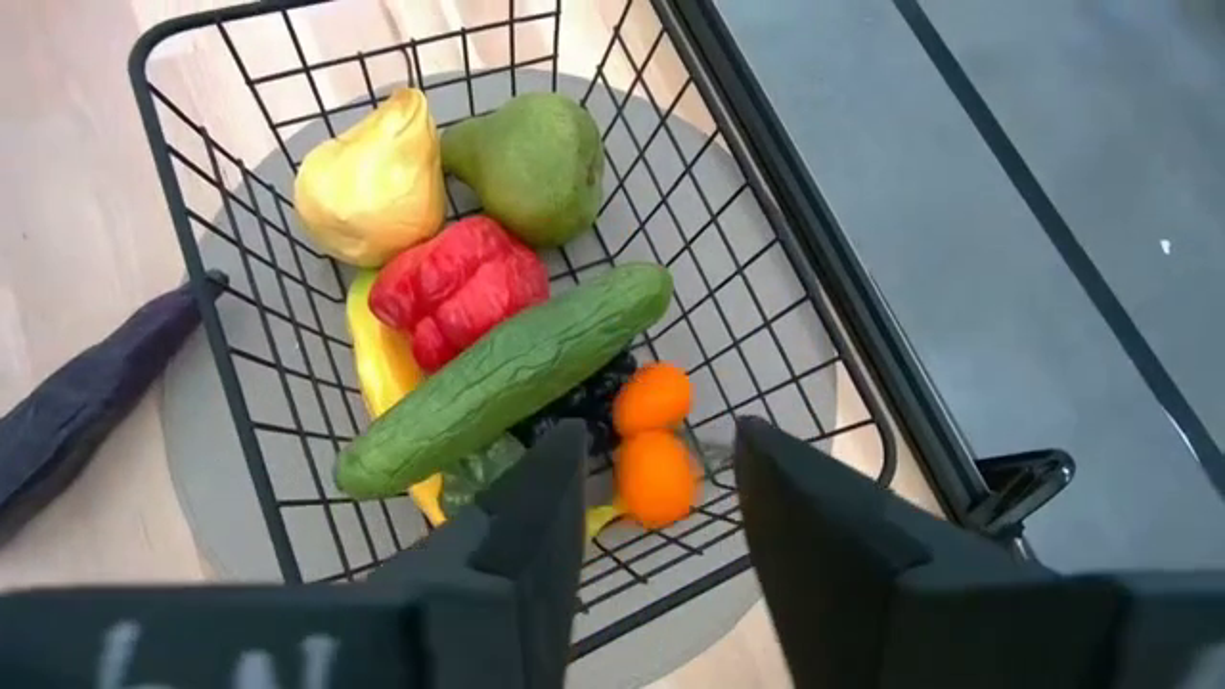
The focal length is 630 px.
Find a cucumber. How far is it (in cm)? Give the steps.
Pixel: (550, 345)
Opposite edges: (341, 489), (664, 268)
Span in pixels = sqrt((664 - 341)^2 + (489 - 268)^2) = 391 px
Physical span ≈ 15.3 cm
Depth = focal length * physical span / span in pixels = 630 * 15.3 / 391 = 24.7 cm
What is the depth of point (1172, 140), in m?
1.701
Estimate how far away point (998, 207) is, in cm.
152.6
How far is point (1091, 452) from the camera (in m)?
1.362
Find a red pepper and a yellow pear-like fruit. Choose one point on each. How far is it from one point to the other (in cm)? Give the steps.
Red pepper: at (469, 276), depth ≈ 26.7 cm
Yellow pear-like fruit: at (368, 184), depth ≈ 28.3 cm
Offset in the image plane ≈ 6.7 cm
Depth offset = 28.3 - 26.7 = 1.6 cm
Total distance = sqrt(offset in the image plane^2 + depth offset^2) = sqrt(6.7^2 + 1.6^2) = 6.9 cm
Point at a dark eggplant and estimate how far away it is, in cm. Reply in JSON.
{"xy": [62, 422], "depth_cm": 27.9}
